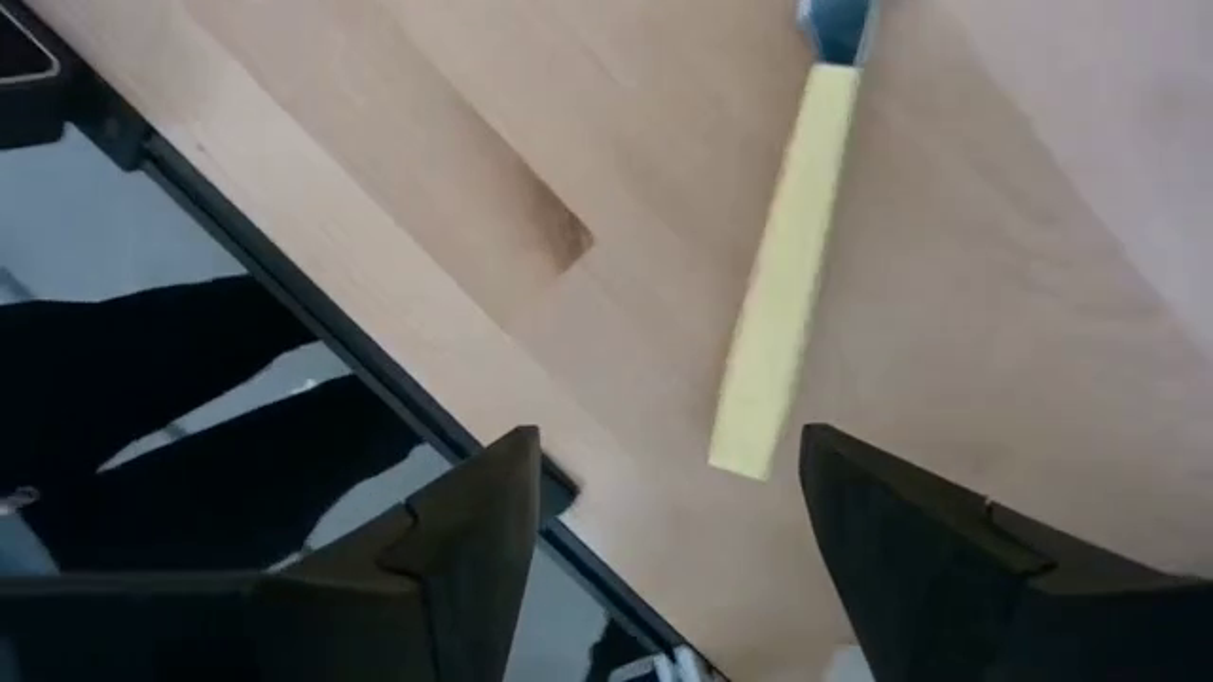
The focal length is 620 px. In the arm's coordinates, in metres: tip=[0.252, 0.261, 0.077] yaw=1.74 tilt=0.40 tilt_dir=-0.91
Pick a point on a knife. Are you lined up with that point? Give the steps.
Knife: at (781, 313)
Going straight down, the gripper lands at: (738, 286)
Gap right in the picture ≈ 0.013 m
Gap up in the picture ≈ -0.001 m
Picture right, in the arm's axes = (cos(yaw), sin(yaw)) = (cos(1.74), sin(1.74)) = (-0.168, 0.986)
Picture up, in the arm's axes = (-sin(yaw), cos(yaw)) = (-0.986, -0.168)
Move = gap right × picture right + gap up × picture up = 0.013 × (-0.168, 0.986) + (-0.001) × (-0.986, -0.168) = (-0.001, 0.013) m
Target = tip + move = (0.252, 0.261) + (-0.001, 0.013) = (0.251, 0.274) m
Distance to move = √((-0.001)² + 0.013²) = 0.013 m
Lined up (within 0.02 m)? 0.013 < 0.02, so yes
